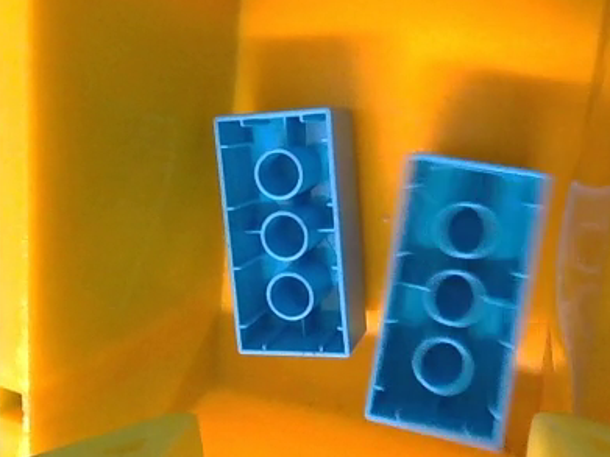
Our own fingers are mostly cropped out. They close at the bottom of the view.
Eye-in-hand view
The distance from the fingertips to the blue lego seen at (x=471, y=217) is 6.8cm.
